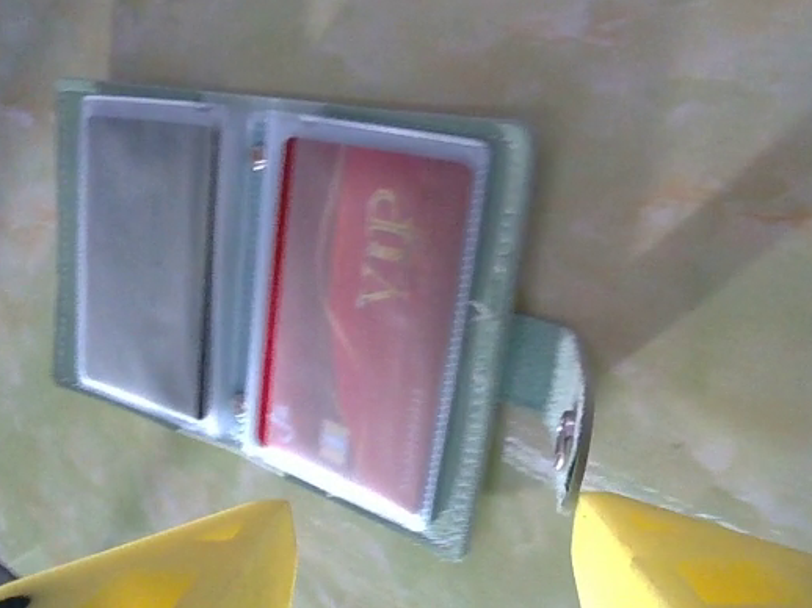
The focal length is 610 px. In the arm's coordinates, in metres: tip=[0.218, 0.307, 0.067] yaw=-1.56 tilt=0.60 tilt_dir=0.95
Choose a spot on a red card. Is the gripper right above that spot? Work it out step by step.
Red card: at (372, 300)
Going straight down, the gripper lands at: (544, 424)
Gap right in the picture: about -0.040 m
Gap up in the picture: about 0.028 m
Picture right, in the arm's axes = (cos(yaw), sin(yaw)) = (cos(-1.56), sin(-1.56)) = (0.011, -1.000)
Picture up, in the arm's axes = (-sin(yaw), cos(yaw)) = (1.000, 0.011)
Move = gap right * picture right + gap up * picture up = -0.040 * (0.011, -1.000) + 0.028 * (1.000, 0.011) = (0.028, 0.040) m
Goal = tip + move = (0.218, 0.307) + (0.028, 0.040) = (0.246, 0.347) m
Distance to move = sqrt(0.028^2 + 0.040^2) = 0.049 m
Lined up (within 0.02 m)? 0.049 >= 0.02, so no
